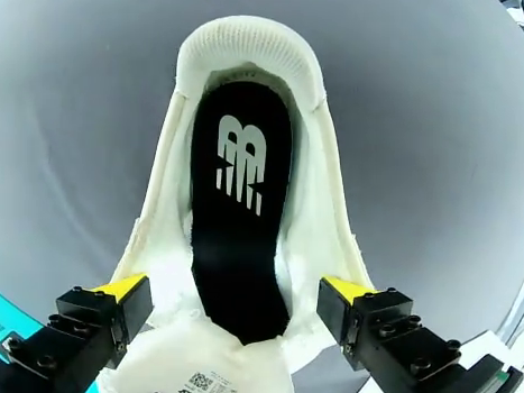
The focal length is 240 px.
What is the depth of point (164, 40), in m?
0.16
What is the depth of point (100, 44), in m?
0.17
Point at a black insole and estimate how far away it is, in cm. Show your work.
Location: (241, 149)
Edges: (193, 212), (282, 212)
Apparent size = 282 - 193 = 89 px
Real size ≈ 5.7 cm
Distance = focal length × real size / apparent size = 240 × 5.7 / 89 = 15.4 cm
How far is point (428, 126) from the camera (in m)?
0.16
